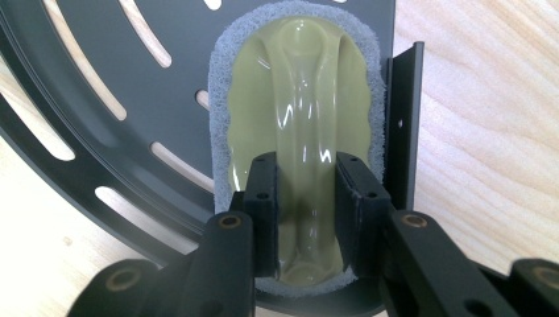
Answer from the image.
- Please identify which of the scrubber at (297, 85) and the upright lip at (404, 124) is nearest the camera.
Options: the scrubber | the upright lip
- the scrubber
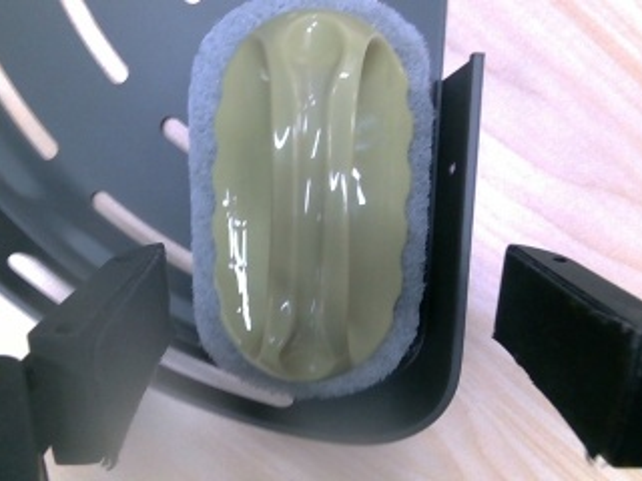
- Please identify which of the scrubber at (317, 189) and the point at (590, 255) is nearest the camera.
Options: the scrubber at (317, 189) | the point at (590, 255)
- the scrubber at (317, 189)
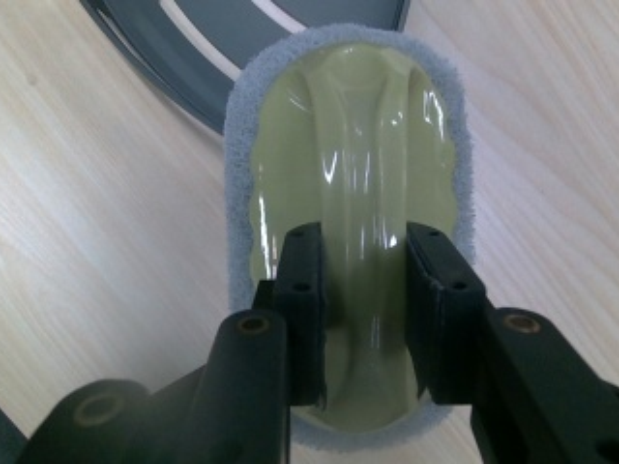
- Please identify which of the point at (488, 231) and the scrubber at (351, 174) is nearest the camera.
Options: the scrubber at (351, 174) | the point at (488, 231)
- the scrubber at (351, 174)
